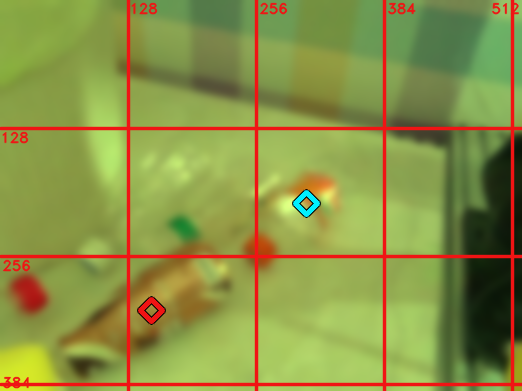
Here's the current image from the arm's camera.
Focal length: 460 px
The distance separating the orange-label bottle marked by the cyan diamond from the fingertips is 36.3 centimetres.
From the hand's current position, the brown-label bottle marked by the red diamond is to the left.
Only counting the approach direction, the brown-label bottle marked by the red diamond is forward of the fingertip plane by 20.5 centimetres.
